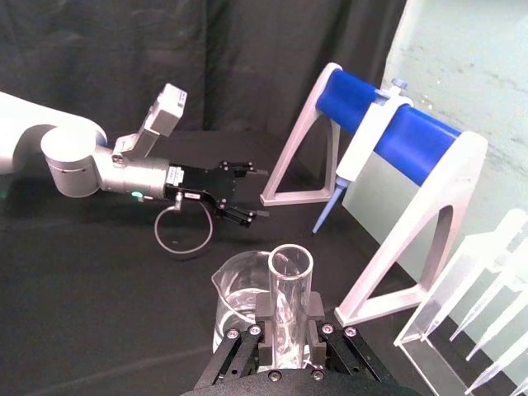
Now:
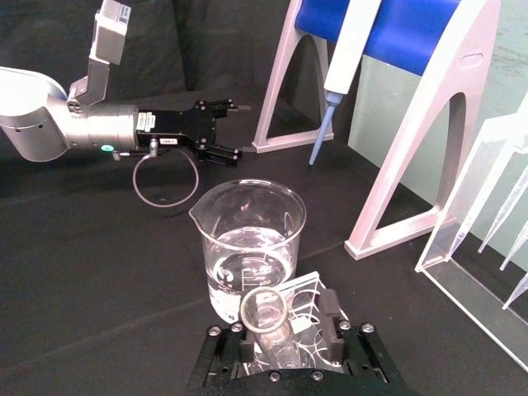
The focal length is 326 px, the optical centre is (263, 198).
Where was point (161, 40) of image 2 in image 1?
[189, 83]
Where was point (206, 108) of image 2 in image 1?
[229, 168]
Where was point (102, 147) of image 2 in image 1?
[133, 193]
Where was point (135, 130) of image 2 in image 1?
[165, 183]
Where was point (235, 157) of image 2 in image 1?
[249, 219]
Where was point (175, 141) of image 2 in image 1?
[198, 196]
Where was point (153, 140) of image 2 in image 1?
[179, 194]
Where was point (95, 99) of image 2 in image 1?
[137, 155]
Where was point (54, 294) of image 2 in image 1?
[71, 326]
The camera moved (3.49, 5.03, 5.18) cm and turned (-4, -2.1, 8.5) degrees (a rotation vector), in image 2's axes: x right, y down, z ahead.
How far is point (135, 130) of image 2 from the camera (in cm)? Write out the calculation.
Same point in image 1: (165, 183)
Lens distortion: small
Without the rotation = (165, 183) rotated by (4, 2.1, -8.5) degrees = (175, 174)
Disparity in y = 174 - 130 = 44 px
Pixels from centre = 174 - 198 = -24 px
Depth = (focal length · move down - pixels from centre · move ahead) / disparity = (326 · 5.03 - (-24) · 5.18) / 44 = (1639.78 - (-124.32)) / 44 = 1764.1 / 44 = 40.1 cm
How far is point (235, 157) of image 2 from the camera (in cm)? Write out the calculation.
Same point in image 1: (249, 219)
Lens distortion: small
Without the rotation = (249, 219) rotated by (4, 2.1, -8.5) degrees = (263, 197)
Disparity in y = 197 - 157 = 40 px
Pixels from centre = 197 - 198 = -1 px
Depth = (focal length · move down - pixels from centre · move ahead) / disparity = (326 · 5.03 - (-1) · 5.18) / 40 = (1639.78 - (-5.18)) / 40 = 1644.96 / 40 = 41.1 cm
